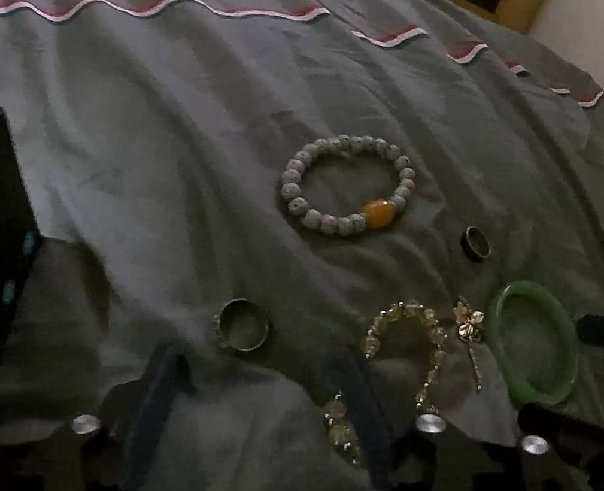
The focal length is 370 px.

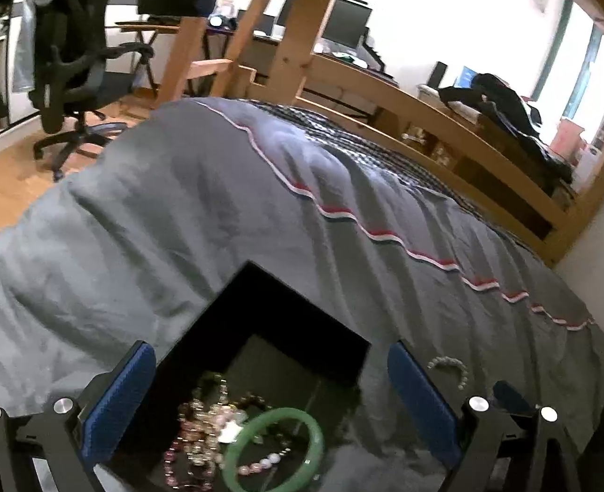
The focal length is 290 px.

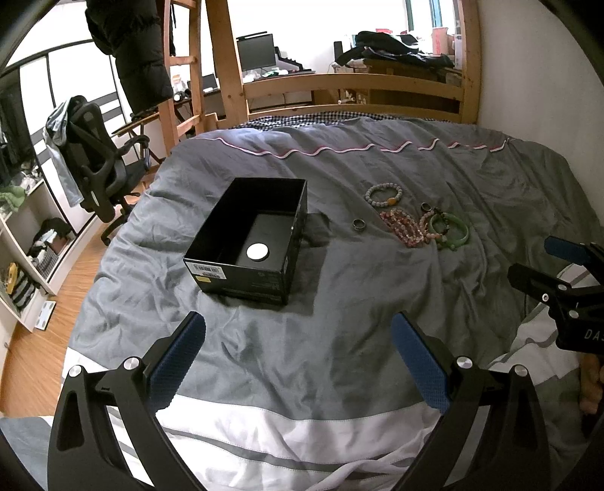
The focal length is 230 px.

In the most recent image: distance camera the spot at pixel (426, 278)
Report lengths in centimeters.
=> 25.6 cm
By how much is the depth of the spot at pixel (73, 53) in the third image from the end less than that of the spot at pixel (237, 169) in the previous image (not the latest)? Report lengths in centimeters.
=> 12.0 cm
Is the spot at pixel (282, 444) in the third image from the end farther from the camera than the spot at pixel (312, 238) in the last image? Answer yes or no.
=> no
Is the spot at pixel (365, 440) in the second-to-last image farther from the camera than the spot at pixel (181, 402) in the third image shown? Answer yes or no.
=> yes
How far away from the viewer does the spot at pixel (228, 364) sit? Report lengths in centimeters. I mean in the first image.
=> 12.0 cm
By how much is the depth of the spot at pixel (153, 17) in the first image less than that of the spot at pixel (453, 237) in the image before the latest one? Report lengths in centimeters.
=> 26.5 cm
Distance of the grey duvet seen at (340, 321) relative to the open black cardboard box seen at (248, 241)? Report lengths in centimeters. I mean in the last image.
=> 18.1 cm
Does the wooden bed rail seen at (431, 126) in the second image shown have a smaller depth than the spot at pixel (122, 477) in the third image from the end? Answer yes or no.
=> no
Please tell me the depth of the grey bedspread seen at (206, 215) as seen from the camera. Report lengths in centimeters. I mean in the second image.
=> 24.8 cm
